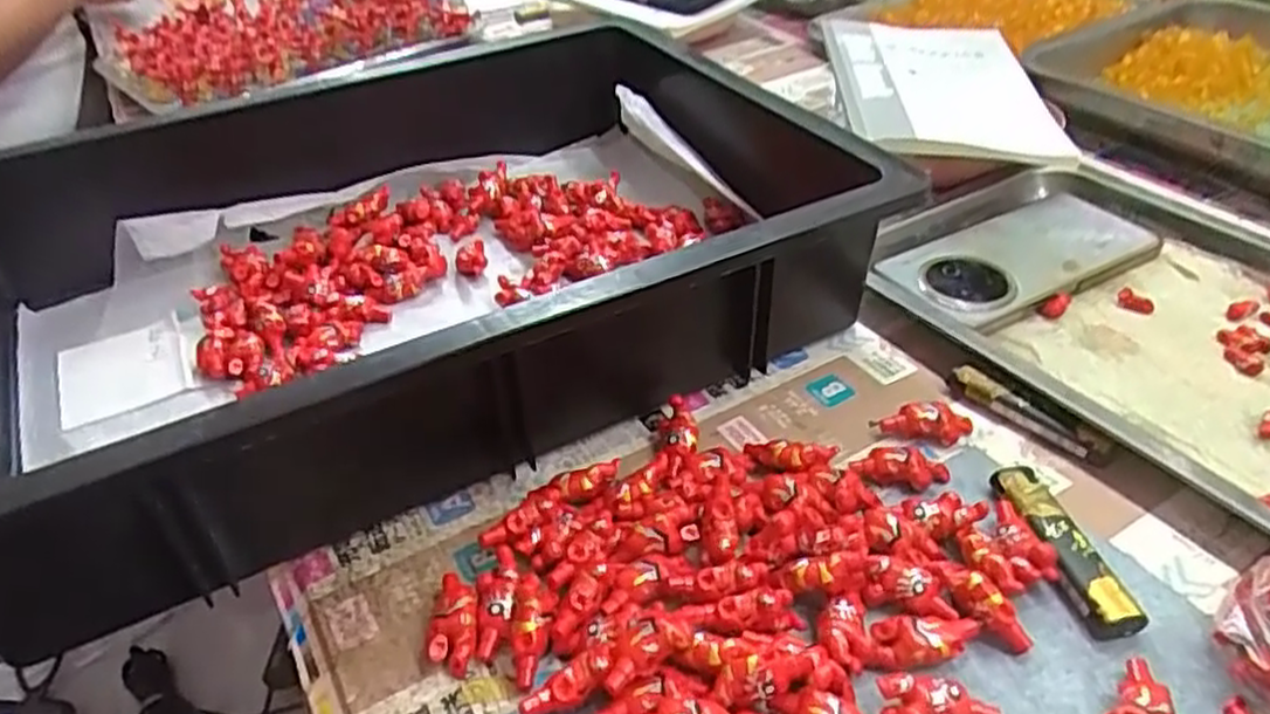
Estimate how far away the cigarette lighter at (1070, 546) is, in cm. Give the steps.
Opposite edges: (1005, 466), (1129, 636)
Real span across the view ≈ 8.4 cm
Apparent span = √((1129 - 1005)² + (636 - 466)²) = 210 px
Focal length ≈ 870 px
Depth = focal length · real span / apparent span = 870 · 8.4 / 210 = 34.8 cm
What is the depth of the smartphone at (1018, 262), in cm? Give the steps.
Opposite edges: (875, 270), (1160, 239)
Real span across the view ≈ 16.8 cm
Apparent span = √((1160 - 875)² + (270 - 239)²) = 287 px
Depth = focal length · real span / apparent span = 870 · 16.8 / 287 = 50.9 cm
